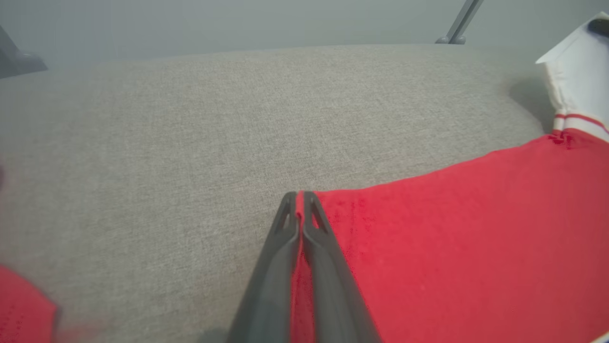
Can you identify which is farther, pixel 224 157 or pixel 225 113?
pixel 225 113

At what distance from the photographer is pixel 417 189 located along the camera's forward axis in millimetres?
138

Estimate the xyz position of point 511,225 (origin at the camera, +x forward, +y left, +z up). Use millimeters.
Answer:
(130, -119, -34)

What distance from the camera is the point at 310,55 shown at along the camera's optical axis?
0.241 meters

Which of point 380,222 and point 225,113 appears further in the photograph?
point 225,113

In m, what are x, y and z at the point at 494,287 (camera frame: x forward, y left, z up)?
(0.109, -0.092, -0.058)

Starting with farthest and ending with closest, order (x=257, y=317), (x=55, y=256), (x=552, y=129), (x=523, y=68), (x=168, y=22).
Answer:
(x=168, y=22) > (x=523, y=68) > (x=552, y=129) > (x=55, y=256) > (x=257, y=317)

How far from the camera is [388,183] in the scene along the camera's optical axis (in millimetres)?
141

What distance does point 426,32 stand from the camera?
0.620m

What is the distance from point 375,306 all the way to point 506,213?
0.331 feet

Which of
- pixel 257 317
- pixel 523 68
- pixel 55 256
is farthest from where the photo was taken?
pixel 523 68

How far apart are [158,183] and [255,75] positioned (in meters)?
0.122

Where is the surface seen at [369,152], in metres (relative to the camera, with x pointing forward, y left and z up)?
(0.157, -0.045, 0.009)

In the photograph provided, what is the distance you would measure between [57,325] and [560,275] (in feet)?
0.769

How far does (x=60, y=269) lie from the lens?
0.098m

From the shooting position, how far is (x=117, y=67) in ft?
0.645

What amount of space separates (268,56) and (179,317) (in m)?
0.217

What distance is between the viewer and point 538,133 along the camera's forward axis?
194 mm

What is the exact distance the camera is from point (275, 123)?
0.545 ft

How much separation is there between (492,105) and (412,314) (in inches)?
8.26

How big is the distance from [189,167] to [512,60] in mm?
409

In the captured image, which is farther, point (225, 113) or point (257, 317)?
point (225, 113)

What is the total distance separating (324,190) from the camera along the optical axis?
0.444 ft
